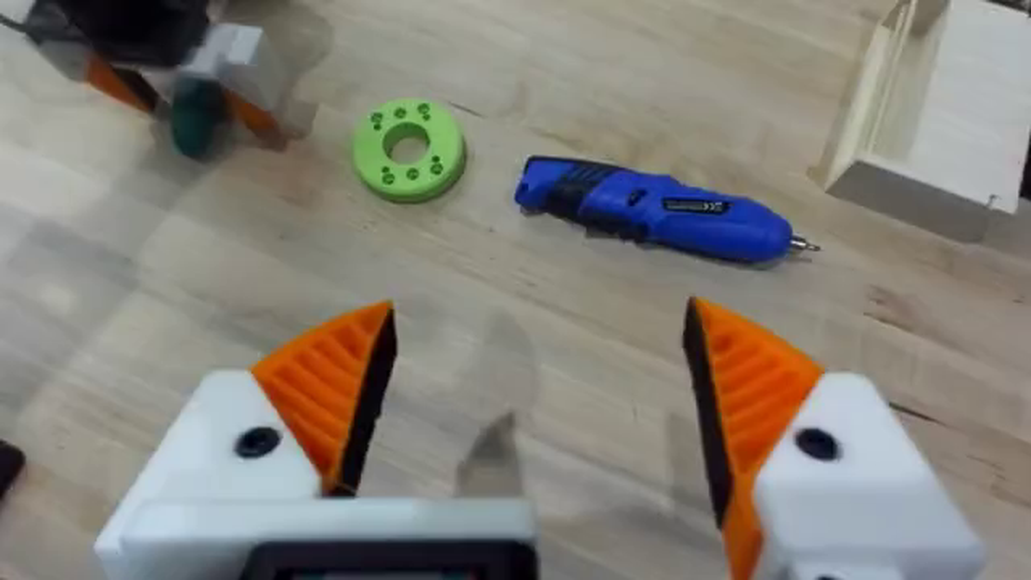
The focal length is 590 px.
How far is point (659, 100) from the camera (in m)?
0.505
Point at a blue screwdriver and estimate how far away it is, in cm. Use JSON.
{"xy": [638, 207], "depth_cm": 42.9}
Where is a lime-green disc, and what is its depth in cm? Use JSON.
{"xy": [406, 118], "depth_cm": 47.8}
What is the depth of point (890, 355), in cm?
43.3
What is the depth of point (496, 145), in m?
0.492
